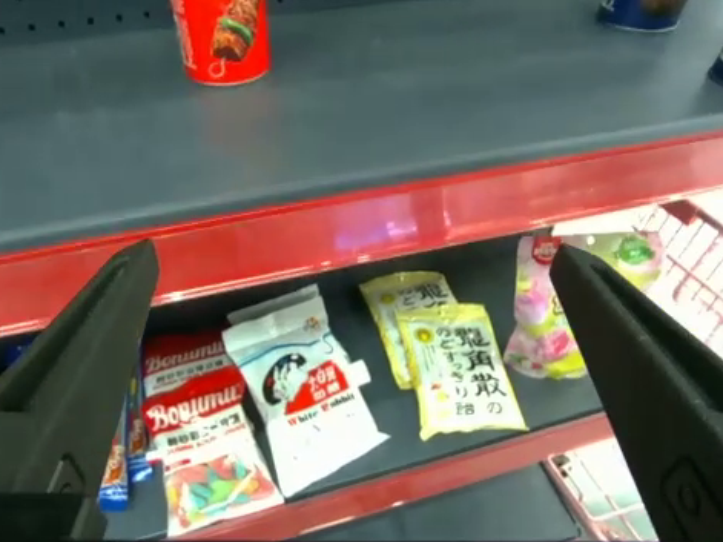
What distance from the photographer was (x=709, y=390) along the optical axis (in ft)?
0.297

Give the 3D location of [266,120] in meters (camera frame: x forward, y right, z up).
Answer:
(0.327, -0.063, 0.098)

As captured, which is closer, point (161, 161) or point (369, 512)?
point (161, 161)

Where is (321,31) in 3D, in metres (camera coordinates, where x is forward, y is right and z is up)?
(0.456, -0.037, 0.216)

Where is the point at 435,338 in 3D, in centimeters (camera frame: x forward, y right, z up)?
(68.9, 9.8, -9.2)

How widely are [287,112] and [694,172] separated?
265 mm

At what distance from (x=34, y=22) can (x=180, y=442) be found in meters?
0.444

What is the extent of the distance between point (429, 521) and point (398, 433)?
409 millimetres

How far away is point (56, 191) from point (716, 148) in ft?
1.312

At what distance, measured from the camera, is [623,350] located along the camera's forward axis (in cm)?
10.4

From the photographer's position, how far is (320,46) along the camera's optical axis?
1.399ft

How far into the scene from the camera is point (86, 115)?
0.332 metres

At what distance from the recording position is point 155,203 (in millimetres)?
258

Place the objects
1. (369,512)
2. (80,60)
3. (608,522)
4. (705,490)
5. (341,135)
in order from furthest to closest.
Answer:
(608,522), (369,512), (80,60), (341,135), (705,490)

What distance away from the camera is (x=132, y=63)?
39.6 cm

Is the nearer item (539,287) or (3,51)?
(3,51)

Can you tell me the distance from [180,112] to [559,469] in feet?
3.250

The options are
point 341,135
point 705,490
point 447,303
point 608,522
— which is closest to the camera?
point 705,490

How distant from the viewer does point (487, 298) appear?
775 mm

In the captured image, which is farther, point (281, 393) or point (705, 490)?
point (281, 393)

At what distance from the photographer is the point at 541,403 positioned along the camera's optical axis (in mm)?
662

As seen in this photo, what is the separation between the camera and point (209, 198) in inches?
10.24

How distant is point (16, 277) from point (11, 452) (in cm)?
20.5
